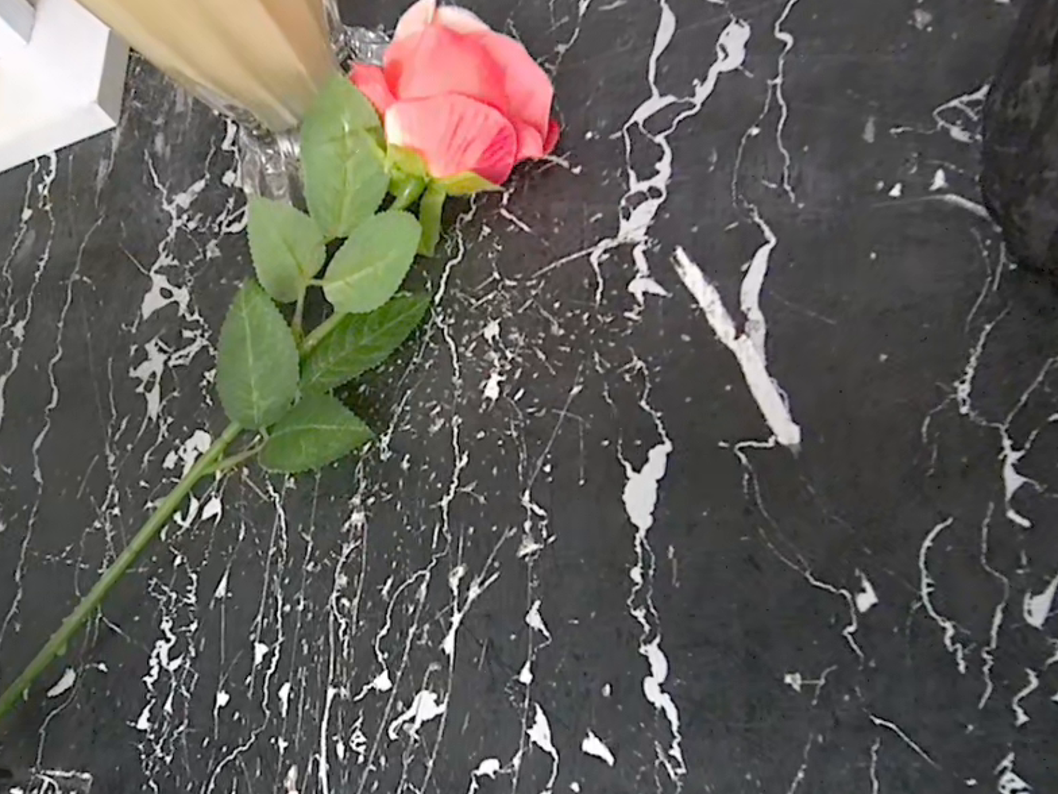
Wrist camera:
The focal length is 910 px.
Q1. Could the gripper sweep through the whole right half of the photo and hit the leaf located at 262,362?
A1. no

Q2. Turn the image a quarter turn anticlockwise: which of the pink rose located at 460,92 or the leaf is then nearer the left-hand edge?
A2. the pink rose

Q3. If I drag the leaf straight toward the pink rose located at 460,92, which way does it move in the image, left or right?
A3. right

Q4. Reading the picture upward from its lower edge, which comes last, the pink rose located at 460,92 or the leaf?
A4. the pink rose

